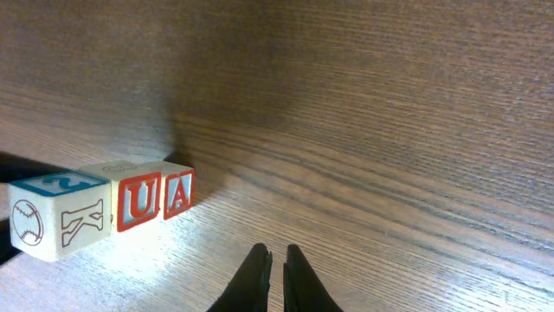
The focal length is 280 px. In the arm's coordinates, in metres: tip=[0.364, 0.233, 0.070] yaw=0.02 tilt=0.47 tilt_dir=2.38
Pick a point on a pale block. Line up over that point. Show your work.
Pale block: at (61, 202)
Spot straight below the gripper: (320, 201)
Offset right in the picture ≈ -0.095 m
Offset up in the picture ≈ 0.012 m
Picture right, in the arm's axes = (cos(yaw), sin(yaw)) = (cos(0.02), sin(0.02)) = (1.000, 0.020)
Picture up, in the arm's axes = (-sin(yaw), cos(yaw)) = (-0.020, 1.000)
Move = offset right × picture right + offset up × picture up = -0.095 × (1.000, 0.020) + 0.012 × (-0.020, 1.000) = (-0.095, 0.010) m
Goal = tip + move = (0.364, 0.233) + (-0.095, 0.010) = (0.269, 0.243) m
Distance to move = √((-0.095)² + 0.010²) = 0.096 m
Lined up before the move (within 0.02 m)? 0.096 ≥ 0.02, so no
